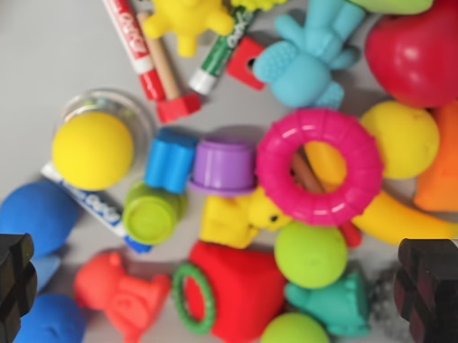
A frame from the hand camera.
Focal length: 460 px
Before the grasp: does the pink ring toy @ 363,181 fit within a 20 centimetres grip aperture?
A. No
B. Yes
B
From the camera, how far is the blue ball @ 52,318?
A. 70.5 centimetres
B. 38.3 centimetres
B
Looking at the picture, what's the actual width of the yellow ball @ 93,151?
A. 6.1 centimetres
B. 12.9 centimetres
A
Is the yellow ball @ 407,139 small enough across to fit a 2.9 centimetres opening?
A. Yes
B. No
B
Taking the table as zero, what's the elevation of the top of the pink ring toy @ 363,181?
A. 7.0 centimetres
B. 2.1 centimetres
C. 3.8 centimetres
A
